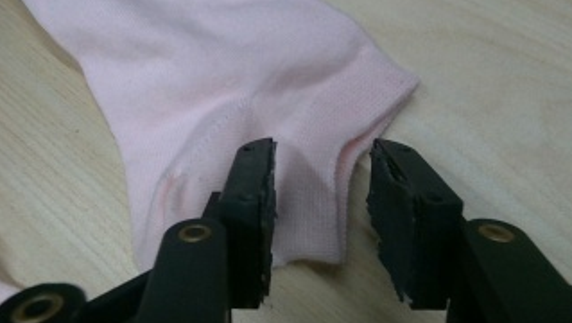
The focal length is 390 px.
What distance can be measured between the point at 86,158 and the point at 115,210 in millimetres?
21

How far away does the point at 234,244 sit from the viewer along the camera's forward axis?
7.2cm

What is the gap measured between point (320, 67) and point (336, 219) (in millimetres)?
41

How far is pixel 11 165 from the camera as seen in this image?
0.13 meters

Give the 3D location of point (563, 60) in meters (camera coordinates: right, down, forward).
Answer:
(0.087, -0.032, 0.119)

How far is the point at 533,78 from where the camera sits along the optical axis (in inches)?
4.66

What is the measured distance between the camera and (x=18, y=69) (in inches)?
5.38

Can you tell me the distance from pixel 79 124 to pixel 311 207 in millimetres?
85

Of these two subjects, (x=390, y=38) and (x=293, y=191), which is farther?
(x=390, y=38)

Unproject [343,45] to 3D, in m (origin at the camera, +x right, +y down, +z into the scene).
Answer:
(0.016, -0.032, 0.108)

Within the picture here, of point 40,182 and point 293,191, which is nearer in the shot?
point 293,191

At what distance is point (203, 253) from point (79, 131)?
0.09 metres

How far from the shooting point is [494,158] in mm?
114

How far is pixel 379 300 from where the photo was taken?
4.30 inches

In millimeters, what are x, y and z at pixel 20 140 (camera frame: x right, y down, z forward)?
(-89, -7, 131)

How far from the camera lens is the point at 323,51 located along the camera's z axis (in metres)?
0.11

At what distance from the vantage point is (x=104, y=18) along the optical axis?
11.7 centimetres

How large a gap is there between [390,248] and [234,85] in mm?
59

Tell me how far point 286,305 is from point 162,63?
0.08 m

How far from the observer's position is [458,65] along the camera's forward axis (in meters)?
0.12
